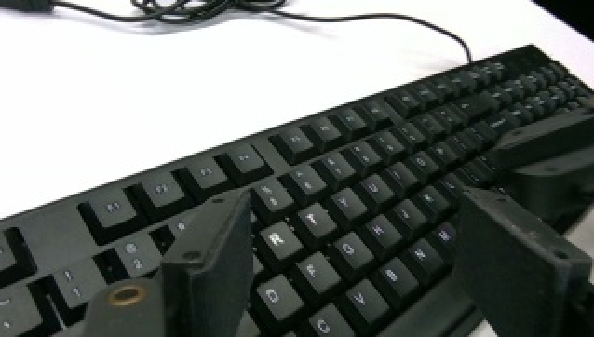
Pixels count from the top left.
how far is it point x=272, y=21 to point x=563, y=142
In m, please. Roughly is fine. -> 0.22 m.
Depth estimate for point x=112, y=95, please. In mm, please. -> 218 mm.
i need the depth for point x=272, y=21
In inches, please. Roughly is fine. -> 12 in.
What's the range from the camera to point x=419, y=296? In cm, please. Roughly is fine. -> 16 cm.
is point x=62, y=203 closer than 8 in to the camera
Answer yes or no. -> Yes.
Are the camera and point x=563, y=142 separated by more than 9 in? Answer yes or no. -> No.
